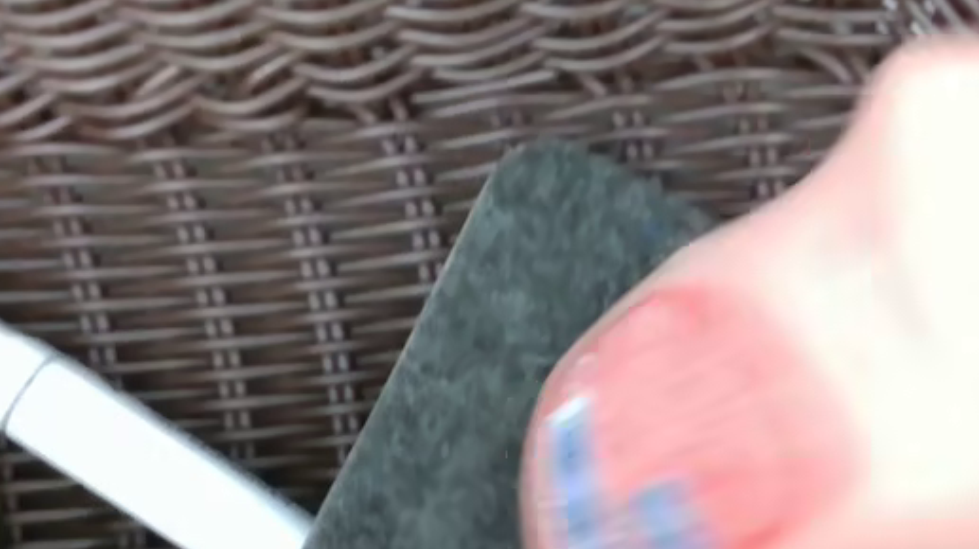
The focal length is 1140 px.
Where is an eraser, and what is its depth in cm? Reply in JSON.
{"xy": [453, 523], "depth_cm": 17.9}
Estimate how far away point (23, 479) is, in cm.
20.3
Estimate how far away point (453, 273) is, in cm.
18.5
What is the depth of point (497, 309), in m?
0.183
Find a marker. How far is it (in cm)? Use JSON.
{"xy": [131, 449], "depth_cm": 19.1}
